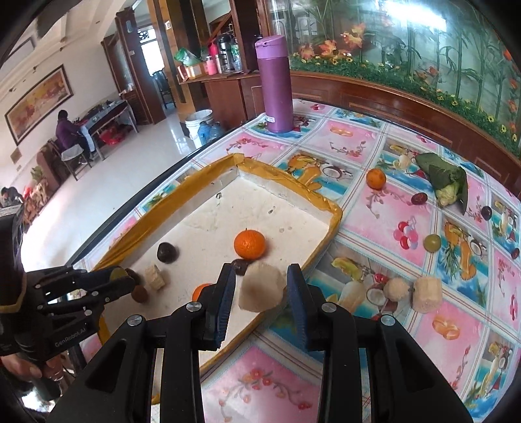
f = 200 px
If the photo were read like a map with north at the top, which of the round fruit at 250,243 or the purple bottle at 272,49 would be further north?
The purple bottle
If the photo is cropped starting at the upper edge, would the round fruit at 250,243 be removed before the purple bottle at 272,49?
No
